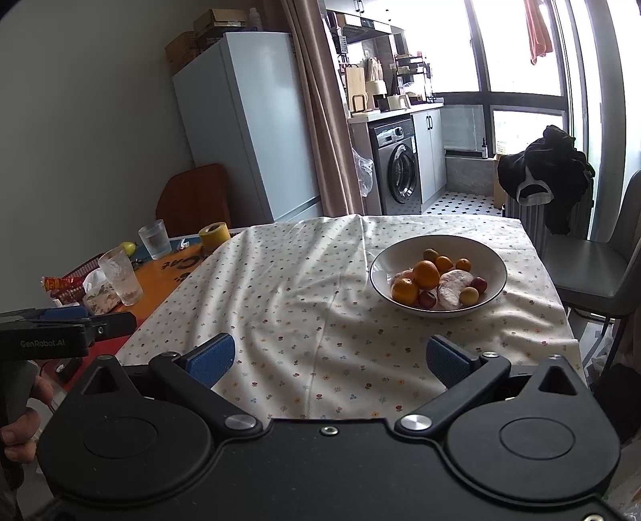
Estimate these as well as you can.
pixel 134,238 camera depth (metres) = 1.27
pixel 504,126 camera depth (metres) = 2.26
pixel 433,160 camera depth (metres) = 2.49
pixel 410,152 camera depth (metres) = 2.09
